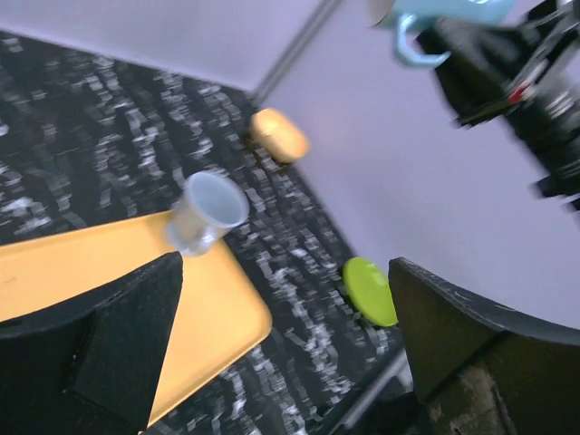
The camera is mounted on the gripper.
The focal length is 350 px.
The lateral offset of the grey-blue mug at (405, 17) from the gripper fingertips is 8.9 cm right.
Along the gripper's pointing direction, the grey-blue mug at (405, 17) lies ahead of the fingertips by 21.5 cm.
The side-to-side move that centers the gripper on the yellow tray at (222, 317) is 8.9 cm left.
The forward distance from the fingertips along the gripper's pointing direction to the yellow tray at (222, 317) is 12.1 cm.
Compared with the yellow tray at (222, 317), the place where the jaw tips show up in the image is higher.
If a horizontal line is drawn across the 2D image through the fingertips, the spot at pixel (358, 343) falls below it.
